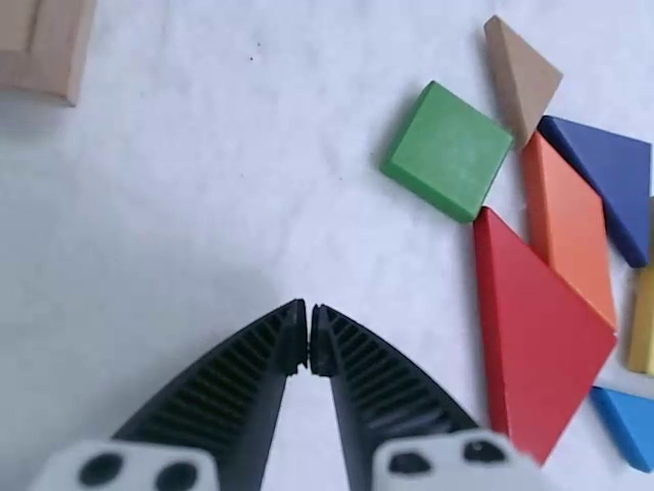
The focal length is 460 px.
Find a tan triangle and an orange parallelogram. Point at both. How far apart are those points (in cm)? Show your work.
Tan triangle: pixel (518, 74), depth ≈ 16.2 cm
Orange parallelogram: pixel (568, 231), depth ≈ 16.2 cm
Gap in the image plane ≈ 5.8 cm
Depth gap = 16.2 − 16.2 = 0.0 cm
Distance = √(gap in the image plane² + depth gap²) = √(5.8² + 0.0²) = 5.8 cm
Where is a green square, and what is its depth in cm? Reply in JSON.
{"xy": [448, 150], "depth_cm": 14.8}
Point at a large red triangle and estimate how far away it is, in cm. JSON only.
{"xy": [536, 327], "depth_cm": 15.3}
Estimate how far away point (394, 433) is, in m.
0.081
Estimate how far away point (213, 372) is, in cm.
9.7
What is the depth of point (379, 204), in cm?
14.9
